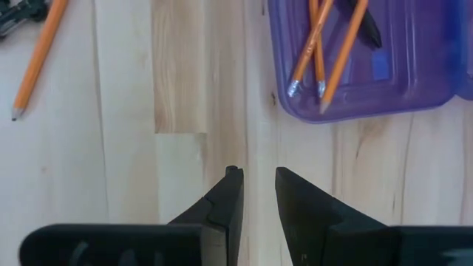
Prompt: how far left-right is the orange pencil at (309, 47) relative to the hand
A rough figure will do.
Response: The lateral move that lines the hand up with the orange pencil at (309, 47) is 0.05 meters to the right.

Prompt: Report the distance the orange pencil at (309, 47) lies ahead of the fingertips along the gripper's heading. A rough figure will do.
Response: The forward offset of the orange pencil at (309, 47) from the gripper's fingertips along the tool axis is 0.11 meters.

